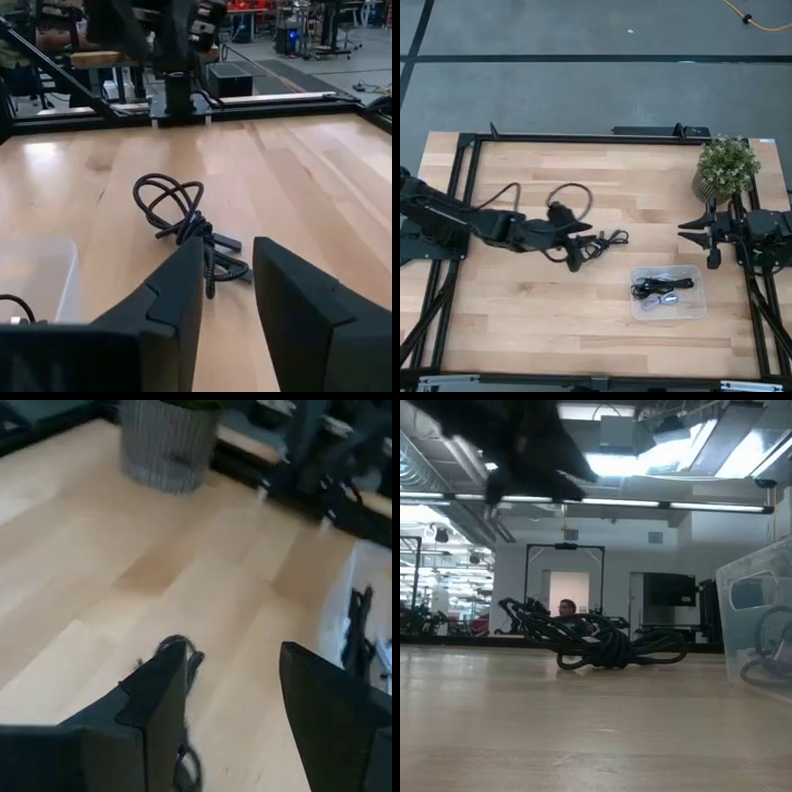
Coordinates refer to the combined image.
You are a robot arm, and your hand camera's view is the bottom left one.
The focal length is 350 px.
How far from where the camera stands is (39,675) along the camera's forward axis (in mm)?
279

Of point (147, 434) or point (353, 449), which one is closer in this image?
point (353, 449)

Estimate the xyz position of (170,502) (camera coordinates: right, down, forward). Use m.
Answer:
(-0.035, -0.128, 0.486)

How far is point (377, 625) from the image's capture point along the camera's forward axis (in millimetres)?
405

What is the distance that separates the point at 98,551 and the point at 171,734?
0.33 m

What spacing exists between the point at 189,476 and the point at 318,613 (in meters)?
0.26

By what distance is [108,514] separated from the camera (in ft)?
1.44

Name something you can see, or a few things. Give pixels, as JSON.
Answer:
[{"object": "cable", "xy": [195, 668]}]

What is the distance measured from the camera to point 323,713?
0.242ft

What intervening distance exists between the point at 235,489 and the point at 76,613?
1.112 ft

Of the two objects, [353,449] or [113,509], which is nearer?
[353,449]

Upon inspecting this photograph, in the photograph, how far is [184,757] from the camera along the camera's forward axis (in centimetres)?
26.1

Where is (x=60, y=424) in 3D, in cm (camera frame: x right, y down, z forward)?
(-21.0, -26.6, 54.6)

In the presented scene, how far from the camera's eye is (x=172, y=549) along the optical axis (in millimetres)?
420

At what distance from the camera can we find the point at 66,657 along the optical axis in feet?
0.97

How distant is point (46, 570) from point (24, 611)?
5.6cm

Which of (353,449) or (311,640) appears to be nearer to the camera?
(353,449)

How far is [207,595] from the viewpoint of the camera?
0.38 meters
